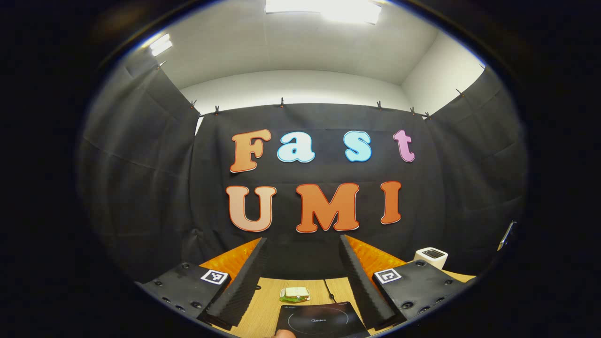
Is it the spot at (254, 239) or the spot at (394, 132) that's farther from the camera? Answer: The spot at (394, 132).
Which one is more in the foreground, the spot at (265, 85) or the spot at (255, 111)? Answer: The spot at (255, 111).
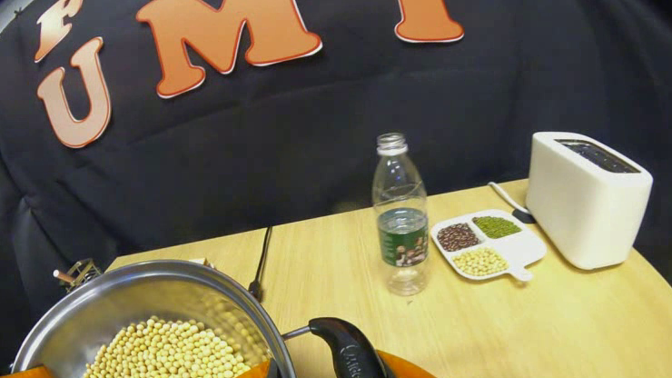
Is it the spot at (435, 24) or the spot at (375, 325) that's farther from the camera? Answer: The spot at (435, 24).
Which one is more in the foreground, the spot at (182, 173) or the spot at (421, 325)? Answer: The spot at (421, 325).
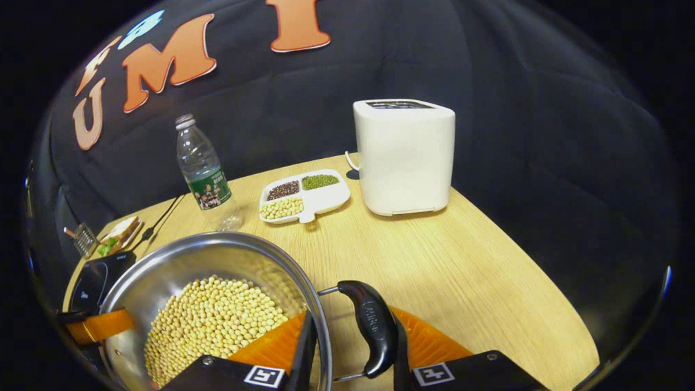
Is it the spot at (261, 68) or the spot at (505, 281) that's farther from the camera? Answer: The spot at (261, 68).
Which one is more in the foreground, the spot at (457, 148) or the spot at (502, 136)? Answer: The spot at (502, 136).
